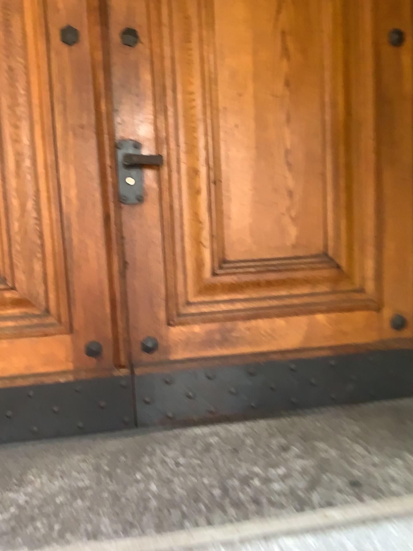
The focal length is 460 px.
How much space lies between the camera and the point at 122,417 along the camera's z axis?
5.57ft

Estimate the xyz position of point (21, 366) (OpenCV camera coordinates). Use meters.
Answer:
(-0.66, 0.35, 1.65)

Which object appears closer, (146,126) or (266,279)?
(146,126)

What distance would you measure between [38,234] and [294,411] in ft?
3.83

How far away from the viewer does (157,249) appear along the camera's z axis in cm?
168

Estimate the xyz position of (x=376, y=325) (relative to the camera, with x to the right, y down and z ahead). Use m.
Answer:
(0.69, 0.22, 1.85)

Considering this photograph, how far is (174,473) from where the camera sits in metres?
1.41

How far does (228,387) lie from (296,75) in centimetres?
120

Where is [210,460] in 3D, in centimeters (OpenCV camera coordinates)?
(2, 62, 147)

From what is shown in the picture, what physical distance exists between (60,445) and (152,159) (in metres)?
1.06

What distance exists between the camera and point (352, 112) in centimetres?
174

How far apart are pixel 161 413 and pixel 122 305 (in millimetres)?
436

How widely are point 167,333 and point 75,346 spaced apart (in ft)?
1.12

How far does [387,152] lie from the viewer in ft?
5.84

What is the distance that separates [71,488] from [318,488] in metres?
0.72

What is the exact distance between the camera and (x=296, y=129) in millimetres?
1712

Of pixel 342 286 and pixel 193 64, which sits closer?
pixel 193 64

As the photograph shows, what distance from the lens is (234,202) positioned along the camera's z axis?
170cm

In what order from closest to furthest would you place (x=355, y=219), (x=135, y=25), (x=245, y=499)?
(x=245, y=499)
(x=135, y=25)
(x=355, y=219)

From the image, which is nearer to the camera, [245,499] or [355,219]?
[245,499]

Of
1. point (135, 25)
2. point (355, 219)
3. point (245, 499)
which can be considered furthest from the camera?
point (355, 219)

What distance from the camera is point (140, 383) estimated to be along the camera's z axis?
1704mm

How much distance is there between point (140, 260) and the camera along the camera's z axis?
1672 mm
